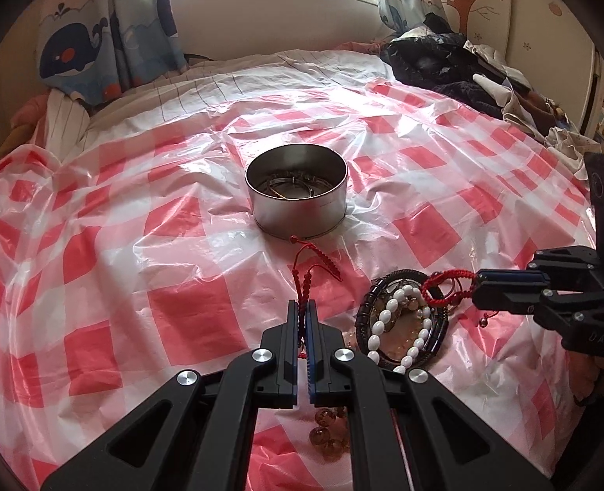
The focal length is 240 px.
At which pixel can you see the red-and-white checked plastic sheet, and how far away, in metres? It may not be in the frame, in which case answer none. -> <150, 266>, 0.151 metres
